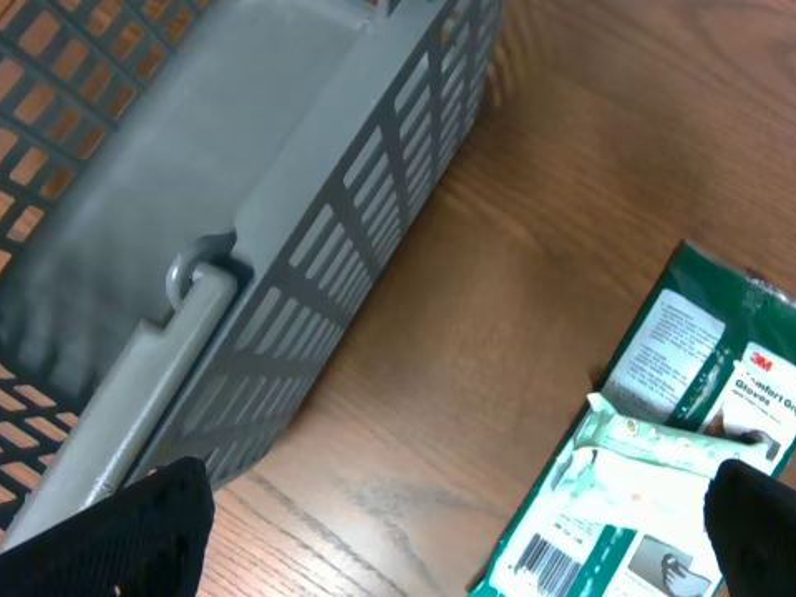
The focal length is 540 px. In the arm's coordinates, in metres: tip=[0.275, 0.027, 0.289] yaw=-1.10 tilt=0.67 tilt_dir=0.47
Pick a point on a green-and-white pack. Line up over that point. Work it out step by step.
Green-and-white pack: pixel (732, 359)
Where the gripper would land: (451, 436)
Offset right in the picture ≈ 0.198 m
Offset up in the picture ≈ 0.055 m
Picture right, in the arm's axes = (cos(yaw), sin(yaw)) = (cos(-1.10), sin(-1.10)) = (0.454, -0.891)
Picture up, in the arm's axes = (-sin(yaw), cos(yaw)) = (0.891, 0.454)
Move = offset right × picture right + offset up × picture up = 0.198 × (0.454, -0.891) + 0.055 × (0.891, 0.454) = (0.139, -0.151) m
New position = tip + move = (0.275, 0.027) + (0.139, -0.151) = (0.414, -0.124) m
Distance to move = √(0.139² + (-0.151)²) = 0.205 m
Lined up to begin with (within 0.02 m)? 0.205 ≥ 0.02, so no
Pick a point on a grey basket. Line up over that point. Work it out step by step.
Grey basket: pixel (178, 179)
Where the gripper would land: (451, 436)
Offset right in the picture ≈ -0.210 m
Offset up in the picture ≈ 0.187 m
Picture right, in the arm's axes = (cos(yaw), sin(yaw)) = (cos(-1.10), sin(-1.10)) = (0.454, -0.891)
Picture up, in the arm's axes = (-sin(yaw), cos(yaw)) = (0.891, 0.454)
Move = offset right × picture right + offset up × picture up = -0.210 × (0.454, -0.891) + 0.187 × (0.891, 0.454) = (0.071, 0.272) m
New position = tip + move = (0.275, 0.027) + (0.071, 0.272) = (0.346, 0.299) m
Distance to move = √(0.071² + 0.272²) = 0.281 m
Lined up to begin with (within 0.02 m)? 0.281 ≥ 0.02, so no
